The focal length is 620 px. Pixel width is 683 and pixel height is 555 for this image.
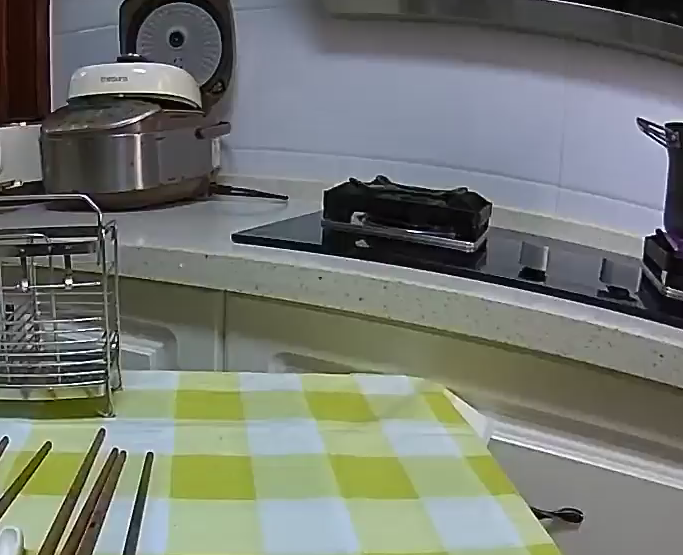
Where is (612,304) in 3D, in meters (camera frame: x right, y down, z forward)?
(0.277, 0.014, 0.585)

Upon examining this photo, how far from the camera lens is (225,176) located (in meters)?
1.275

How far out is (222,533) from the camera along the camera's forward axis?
33.2 cm

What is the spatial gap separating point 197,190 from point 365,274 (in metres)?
0.580

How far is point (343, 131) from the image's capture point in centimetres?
118.3

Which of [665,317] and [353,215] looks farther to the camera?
[353,215]

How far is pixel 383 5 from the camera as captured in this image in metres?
1.028

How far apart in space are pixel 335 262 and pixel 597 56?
730mm

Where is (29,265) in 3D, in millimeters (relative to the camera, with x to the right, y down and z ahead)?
(-222, -15, 407)

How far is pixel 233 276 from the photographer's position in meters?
0.639

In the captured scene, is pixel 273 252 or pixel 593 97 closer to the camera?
pixel 273 252

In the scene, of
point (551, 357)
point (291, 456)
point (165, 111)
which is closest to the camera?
point (291, 456)

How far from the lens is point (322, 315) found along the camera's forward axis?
25.29 inches

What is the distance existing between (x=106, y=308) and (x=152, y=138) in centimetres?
58.9

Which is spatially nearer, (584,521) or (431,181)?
(584,521)

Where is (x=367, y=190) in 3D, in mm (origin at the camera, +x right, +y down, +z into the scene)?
(38, -118, 833)

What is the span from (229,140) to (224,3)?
293mm

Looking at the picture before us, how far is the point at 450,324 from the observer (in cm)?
57.6

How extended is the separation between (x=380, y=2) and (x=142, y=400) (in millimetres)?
836

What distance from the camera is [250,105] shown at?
4.037 feet

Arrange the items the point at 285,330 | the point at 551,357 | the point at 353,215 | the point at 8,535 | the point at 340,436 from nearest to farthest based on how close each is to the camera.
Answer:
the point at 8,535
the point at 340,436
the point at 551,357
the point at 285,330
the point at 353,215

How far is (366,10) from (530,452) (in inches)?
31.52

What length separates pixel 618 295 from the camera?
615 millimetres
